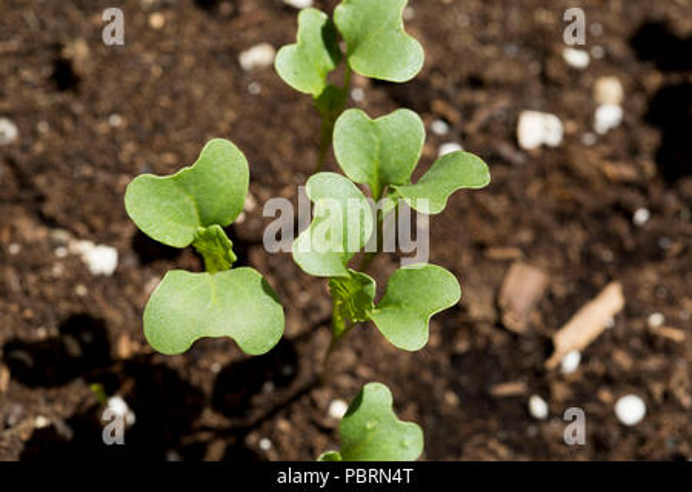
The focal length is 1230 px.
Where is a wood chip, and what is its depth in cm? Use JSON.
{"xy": [588, 323], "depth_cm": 17.5}
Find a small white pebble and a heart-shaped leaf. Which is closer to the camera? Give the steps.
Small white pebble: at (538, 129), depth ≈ 18.7 cm
Heart-shaped leaf: at (214, 311), depth ≈ 13.4 cm
Comparison: 13.4 < 18.7
Answer: heart-shaped leaf
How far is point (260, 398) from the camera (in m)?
0.164
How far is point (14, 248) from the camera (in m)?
0.166
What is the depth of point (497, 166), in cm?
18.5
